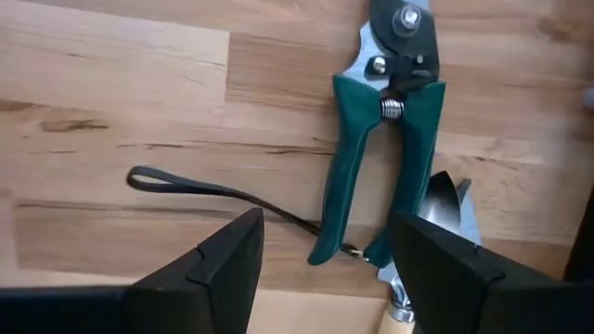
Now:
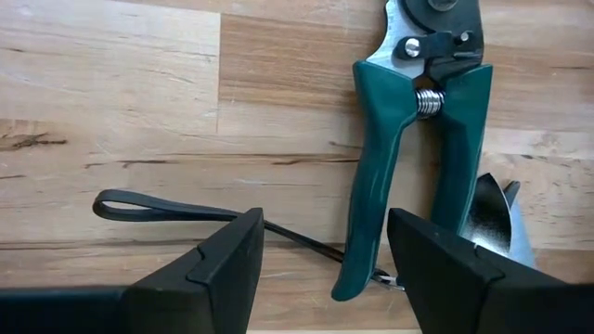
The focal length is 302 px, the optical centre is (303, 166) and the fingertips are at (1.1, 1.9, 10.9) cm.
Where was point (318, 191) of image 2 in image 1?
[301, 177]
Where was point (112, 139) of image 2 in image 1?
[141, 127]
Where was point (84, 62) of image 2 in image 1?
[122, 66]
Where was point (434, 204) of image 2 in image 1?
[395, 193]
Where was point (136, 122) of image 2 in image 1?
[160, 114]
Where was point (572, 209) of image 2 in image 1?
[518, 205]
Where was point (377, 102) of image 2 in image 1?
[348, 108]
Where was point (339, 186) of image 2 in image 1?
[318, 174]
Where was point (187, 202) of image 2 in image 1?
[199, 180]
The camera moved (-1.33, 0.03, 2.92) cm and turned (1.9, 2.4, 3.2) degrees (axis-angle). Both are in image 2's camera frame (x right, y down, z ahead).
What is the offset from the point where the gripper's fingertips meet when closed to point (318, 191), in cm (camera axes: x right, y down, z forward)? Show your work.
Match in image 1: (301, 177)
Lens distortion: small
With the camera's turn undone = (301, 177) rotated by (-1.9, -2.4, -3.2) degrees = (289, 188)
Parallax in x = 289 - 318 = -29 px
Pixels from centre = 289 - 303 = -14 px
Depth = (focal length · move right - pixels from centre · move ahead) / parallax = (302 · (-1.33) - (-14) · 2.92) / (-29) = (-401.66 - (-40.88)) / (-29) = -360.78 / (-29) = 12.4 cm
Right of the camera = (x - centre x) · depth / focal length = (318 - 303) · 12.4 / 302 = 0.6 cm
Down from the camera = (y - centre y) · depth / focal length = (191 - 166) · 12.4 / 302 = 1.0 cm
From the fingertips = (right, down, depth) - fingertips = (0.6, 1.0, 12.4) - (1.1, 1.9, 10.9) = (-0.5, -0.9, 1.5) cm
Between the fingers? no
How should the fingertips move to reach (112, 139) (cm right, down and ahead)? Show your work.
Match in image 1: (141, 127)
Lens distortion: small
With the camera's turn undone = (141, 127) rotated by (-1.9, -2.4, -3.2) degrees = (123, 146)
Parallax in x = 123 - 112 = 11 px
Pixels from centre = 123 - 303 = -180 px
Depth = (focal length · move right - pixels from centre · move ahead) / parallax = (302 · (-1.33) - (-180) · 2.92) / 11 = (-401.66 - (-525.6)) / 11 = 123.94 / 11 = 11.3 cm
Right of the camera = (x - centre x) · depth / focal length = (112 - 303) · 11.3 / 302 = -7.1 cm
Down from the camera = (y - centre y) · depth / focal length = (139 - 166) · 11.3 / 302 = -1.0 cm
From the fingertips = (right, down, depth) - fingertips = (-7.1, -1.0, 11.3) - (1.1, 1.9, 10.9) = (-8.2, -2.9, 0.4) cm
Between the fingers? no
